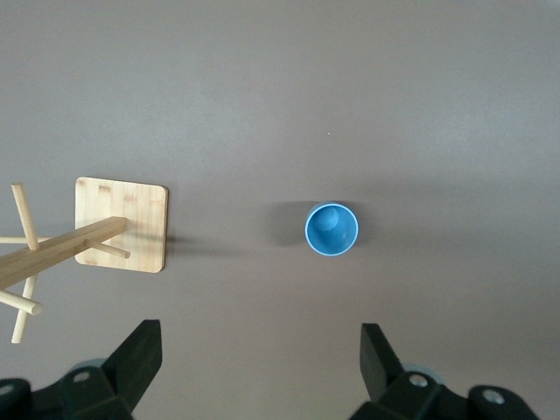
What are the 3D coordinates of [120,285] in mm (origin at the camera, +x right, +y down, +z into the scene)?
(-305, 135, 634)

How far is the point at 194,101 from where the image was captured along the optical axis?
0.575 m

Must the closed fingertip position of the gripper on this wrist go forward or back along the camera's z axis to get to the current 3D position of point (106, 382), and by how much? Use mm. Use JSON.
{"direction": "back", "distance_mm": 55}

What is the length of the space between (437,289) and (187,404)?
1.760 feet

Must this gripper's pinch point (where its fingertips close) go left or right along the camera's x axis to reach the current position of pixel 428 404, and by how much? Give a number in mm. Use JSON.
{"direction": "right", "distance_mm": 52}

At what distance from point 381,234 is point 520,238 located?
0.249 metres

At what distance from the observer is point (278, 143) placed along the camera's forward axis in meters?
0.585

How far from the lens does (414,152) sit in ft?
1.914

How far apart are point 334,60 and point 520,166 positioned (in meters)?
0.370

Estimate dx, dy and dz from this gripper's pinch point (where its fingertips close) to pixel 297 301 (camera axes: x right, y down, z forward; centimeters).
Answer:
(3.9, 10.1, 46.8)

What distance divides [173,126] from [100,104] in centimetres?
13.1

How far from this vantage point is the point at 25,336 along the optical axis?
0.654 m

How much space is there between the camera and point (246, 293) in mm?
631

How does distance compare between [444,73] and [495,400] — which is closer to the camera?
[495,400]

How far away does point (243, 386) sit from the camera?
26.14 inches

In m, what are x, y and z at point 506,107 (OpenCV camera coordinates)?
(0.378, -0.180, 0.568)

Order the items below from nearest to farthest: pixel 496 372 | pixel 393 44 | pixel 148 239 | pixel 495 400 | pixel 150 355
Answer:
pixel 495 400
pixel 150 355
pixel 393 44
pixel 148 239
pixel 496 372

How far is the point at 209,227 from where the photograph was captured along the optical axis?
2.007 feet

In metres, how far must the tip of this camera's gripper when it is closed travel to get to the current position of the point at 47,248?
0.354

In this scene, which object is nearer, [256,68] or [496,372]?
[256,68]

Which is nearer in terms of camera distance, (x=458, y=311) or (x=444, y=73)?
(x=444, y=73)

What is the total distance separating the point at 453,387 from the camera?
65.4cm

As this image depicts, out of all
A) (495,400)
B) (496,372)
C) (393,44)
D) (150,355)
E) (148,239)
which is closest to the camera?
(495,400)

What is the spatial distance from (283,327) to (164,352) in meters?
0.238

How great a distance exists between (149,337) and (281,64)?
0.523 meters

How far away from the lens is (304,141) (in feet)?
1.915

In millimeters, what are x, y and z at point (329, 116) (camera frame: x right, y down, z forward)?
(79, -165, 576)
